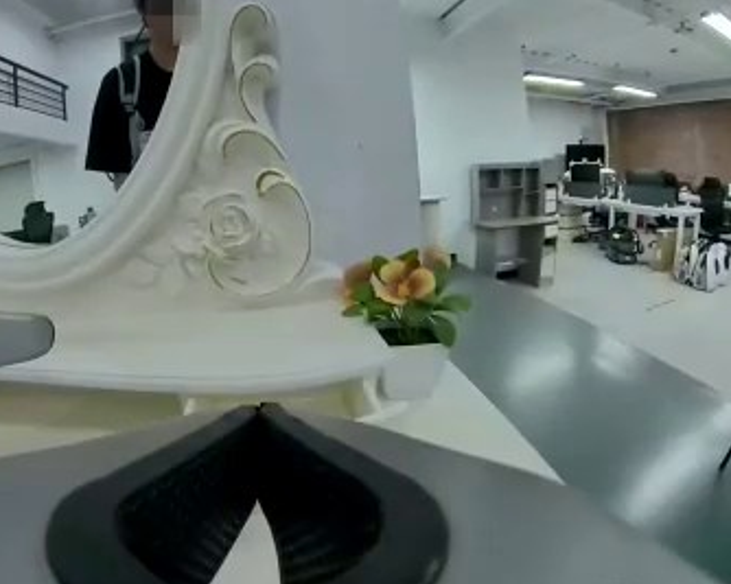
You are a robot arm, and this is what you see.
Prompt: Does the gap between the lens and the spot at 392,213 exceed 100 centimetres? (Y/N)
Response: N

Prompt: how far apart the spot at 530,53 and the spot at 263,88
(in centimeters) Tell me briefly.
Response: approx 510.3 centimetres

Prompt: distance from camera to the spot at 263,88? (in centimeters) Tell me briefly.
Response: About 27.2 centimetres from the camera.

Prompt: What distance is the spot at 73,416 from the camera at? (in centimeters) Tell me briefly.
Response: Maybe 26.8 centimetres.

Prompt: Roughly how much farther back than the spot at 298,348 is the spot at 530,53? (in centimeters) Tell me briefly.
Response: The spot at 530,53 is farther by 349.1 centimetres.

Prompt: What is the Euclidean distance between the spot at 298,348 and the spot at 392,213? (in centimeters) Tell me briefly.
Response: Best guess: 20.6 centimetres.

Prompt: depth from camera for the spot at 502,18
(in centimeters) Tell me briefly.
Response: Somewhere near 317.7 centimetres.

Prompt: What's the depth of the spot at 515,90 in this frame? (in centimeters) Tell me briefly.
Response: That's 362.4 centimetres.

